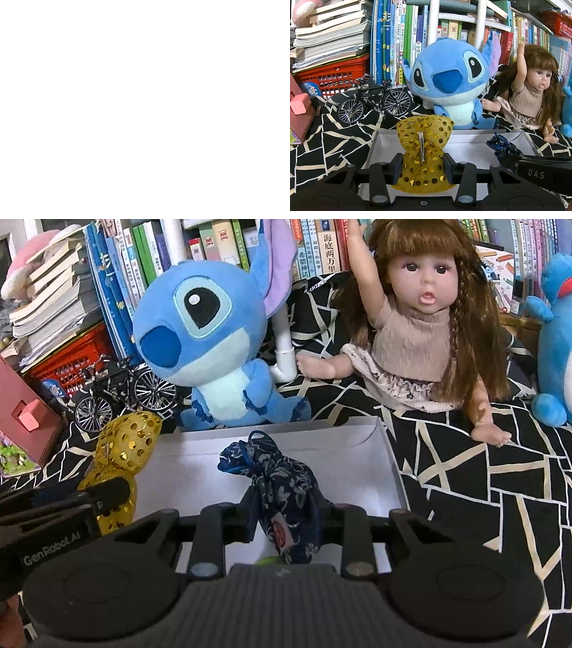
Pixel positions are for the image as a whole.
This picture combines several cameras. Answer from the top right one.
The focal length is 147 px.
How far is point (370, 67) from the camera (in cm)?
31.8
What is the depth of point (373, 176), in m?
0.08
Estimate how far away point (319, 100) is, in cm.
29.9
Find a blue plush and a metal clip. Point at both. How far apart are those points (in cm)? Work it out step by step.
Blue plush: pixel (454, 80), depth ≈ 22.0 cm
Metal clip: pixel (421, 147), depth ≈ 14.9 cm
Gap across the image ≈ 10.3 cm
Depth gap = 22.0 - 14.9 = 7.1 cm
Distance = √(gap across the image² + depth gap²) = √(10.3² + 7.1²) = 12.5 cm
